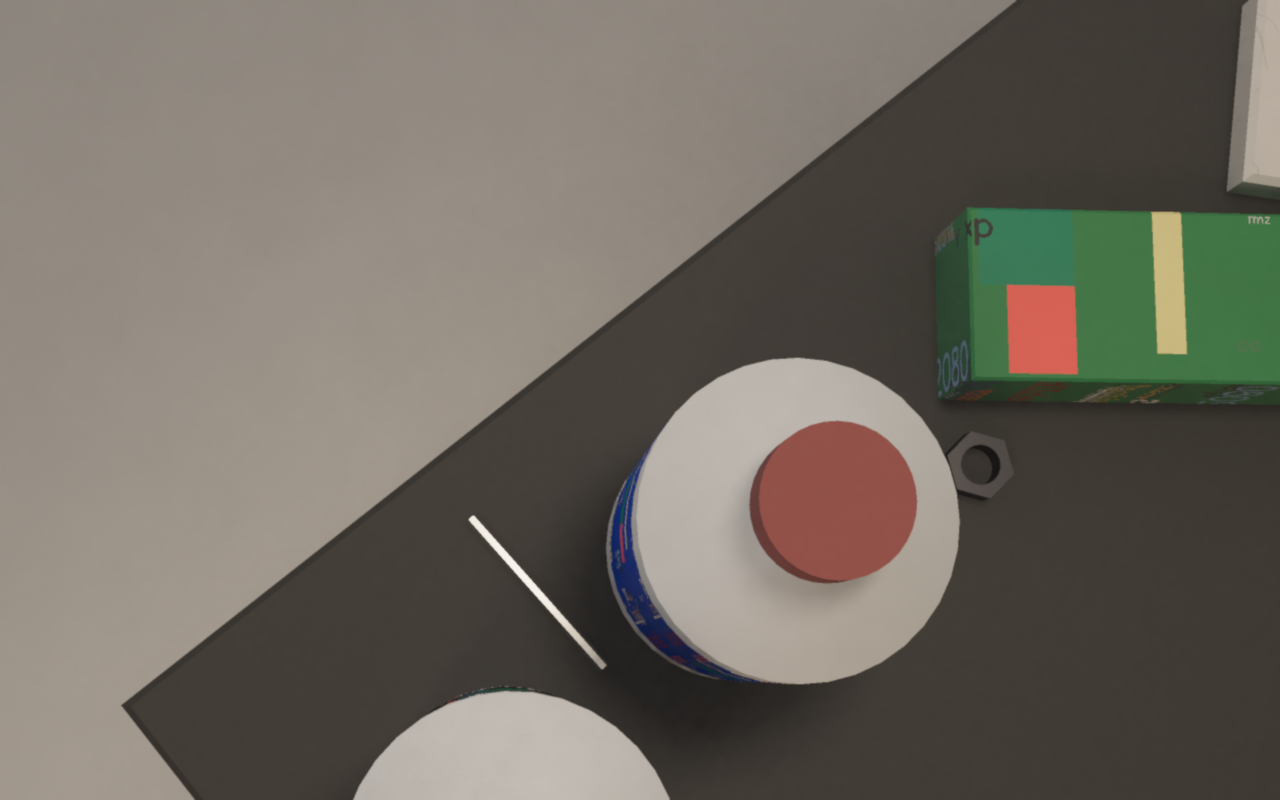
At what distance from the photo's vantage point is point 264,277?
1393mm

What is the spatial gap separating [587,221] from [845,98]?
0.231m

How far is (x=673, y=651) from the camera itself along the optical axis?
0.433 m

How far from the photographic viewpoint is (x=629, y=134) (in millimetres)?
1433

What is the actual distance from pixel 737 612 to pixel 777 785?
12.2 cm

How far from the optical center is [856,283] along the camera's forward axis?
0.495 metres

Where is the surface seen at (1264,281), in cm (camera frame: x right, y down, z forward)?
(16.0, -3.0, 46.7)

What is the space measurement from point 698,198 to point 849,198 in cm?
93.8

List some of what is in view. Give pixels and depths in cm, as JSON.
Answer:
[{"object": "bottle", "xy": [785, 527], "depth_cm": 33.9}]

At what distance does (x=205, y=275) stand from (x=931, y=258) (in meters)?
0.984

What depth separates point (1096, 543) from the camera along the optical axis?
0.490m

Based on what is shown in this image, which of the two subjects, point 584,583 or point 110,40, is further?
point 110,40

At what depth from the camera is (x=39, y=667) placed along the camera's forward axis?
4.387 ft

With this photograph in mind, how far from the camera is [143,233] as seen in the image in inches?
54.73

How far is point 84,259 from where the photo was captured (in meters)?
1.384

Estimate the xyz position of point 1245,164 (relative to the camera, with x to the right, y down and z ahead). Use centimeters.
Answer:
(16.5, -6.4, 49.5)

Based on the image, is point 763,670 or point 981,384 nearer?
point 763,670

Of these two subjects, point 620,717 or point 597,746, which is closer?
point 597,746
